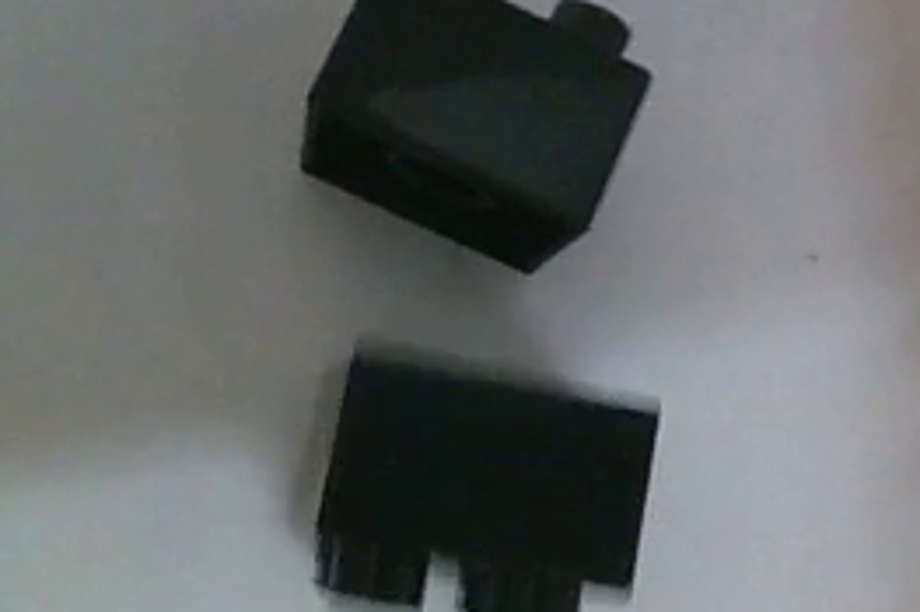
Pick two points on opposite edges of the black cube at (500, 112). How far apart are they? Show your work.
True span ≈ 3.1 cm
Endpoints: (340, 36), (615, 167)
Apparent span = √((615 − 340)² + (167 − 36)²) = 305 px
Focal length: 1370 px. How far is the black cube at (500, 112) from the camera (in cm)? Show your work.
Depth = focal length × true span / apparent span = 1370 × 3.1 / 305 = 13.9 cm
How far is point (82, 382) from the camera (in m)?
0.153
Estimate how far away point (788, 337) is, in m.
0.174
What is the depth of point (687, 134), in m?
0.177
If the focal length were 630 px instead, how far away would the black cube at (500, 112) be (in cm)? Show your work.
Depth = focal length × true span / apparent span = 630 × 3.1 / 305 = 6.4 cm
